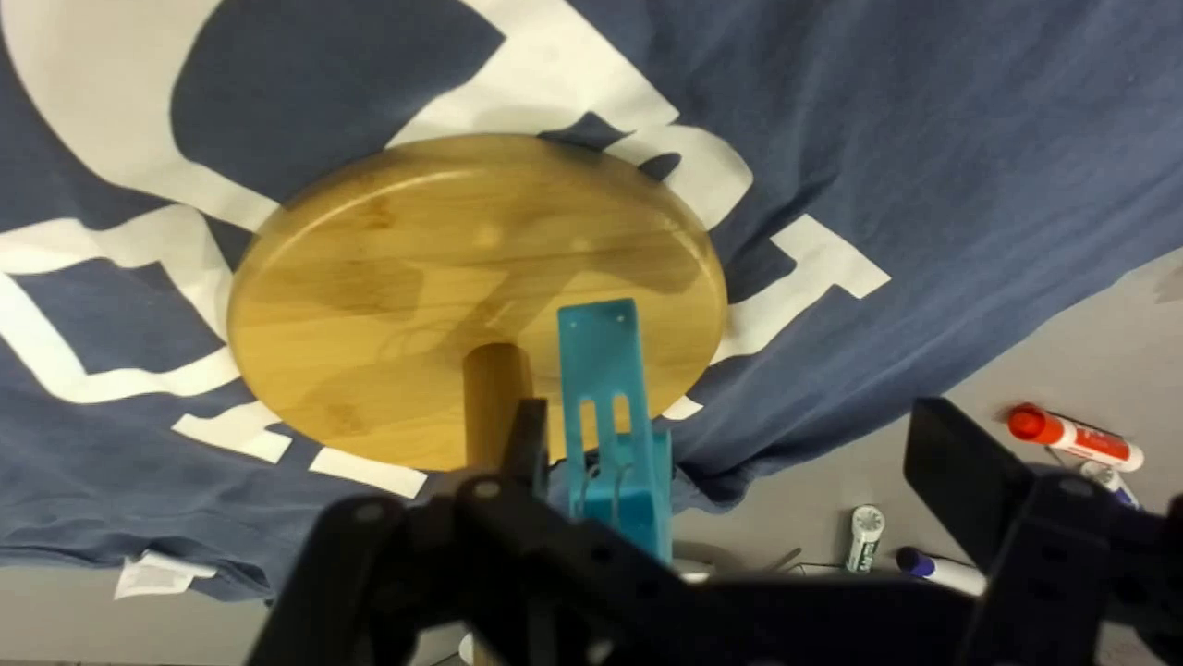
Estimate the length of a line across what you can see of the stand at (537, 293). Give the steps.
Actual size ≈ 15.1 cm
Edges: (228, 327), (723, 274)
Apparent size = √((723 - 228)² + (327 - 274)²) = 498 px
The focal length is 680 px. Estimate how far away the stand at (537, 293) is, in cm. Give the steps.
Distance from the camera = focal length × actual size / apparent size = 680 × 15.1 / 498 = 20.6 cm
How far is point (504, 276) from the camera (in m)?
0.20
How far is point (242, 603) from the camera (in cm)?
40.3
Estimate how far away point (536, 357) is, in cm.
23.1
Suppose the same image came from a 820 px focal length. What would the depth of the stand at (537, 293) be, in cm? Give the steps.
Distance from the camera = focal length × actual size / apparent size = 820 × 15.1 / 498 = 24.9 cm
